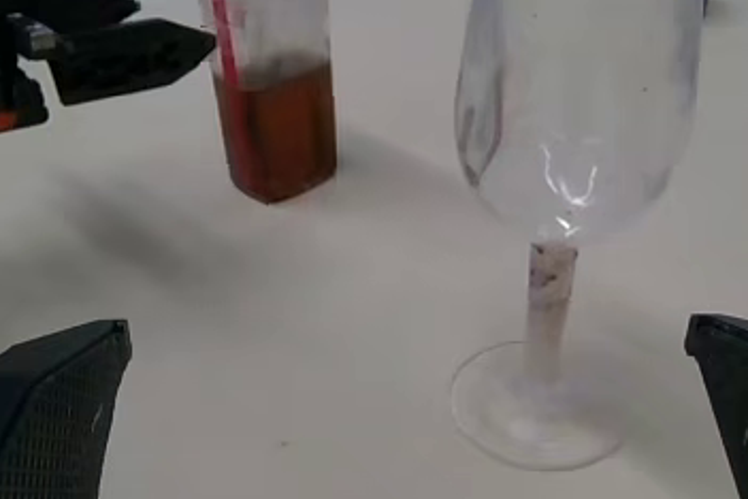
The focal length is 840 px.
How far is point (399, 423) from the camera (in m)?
0.310
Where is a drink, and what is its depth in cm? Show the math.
Pixel: (278, 116)
Endpoints: (224, 139), (333, 120)
Apparent size = √((333 - 224)² + (139 - 120)²) = 111 px
True size ≈ 5.7 cm
Distance from the camera = focal length × true size / apparent size = 840 × 5.7 / 111 = 43.1 cm
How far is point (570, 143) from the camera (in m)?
0.216
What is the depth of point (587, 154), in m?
0.217
